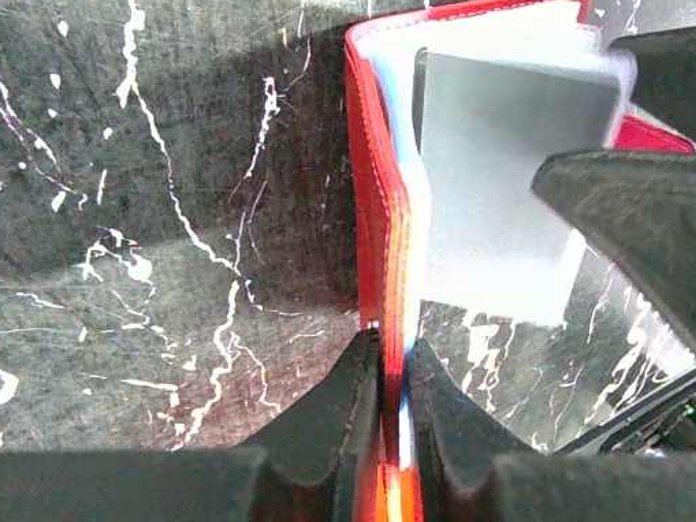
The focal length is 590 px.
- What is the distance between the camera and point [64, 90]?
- Approx. 12.7 centimeters
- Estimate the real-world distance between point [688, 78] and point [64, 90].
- Approx. 16.2 centimeters
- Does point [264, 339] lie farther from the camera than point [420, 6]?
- Yes
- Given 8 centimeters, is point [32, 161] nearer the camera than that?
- No
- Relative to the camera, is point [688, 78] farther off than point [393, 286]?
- Yes
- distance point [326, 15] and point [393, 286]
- Approx. 7.2 centimeters
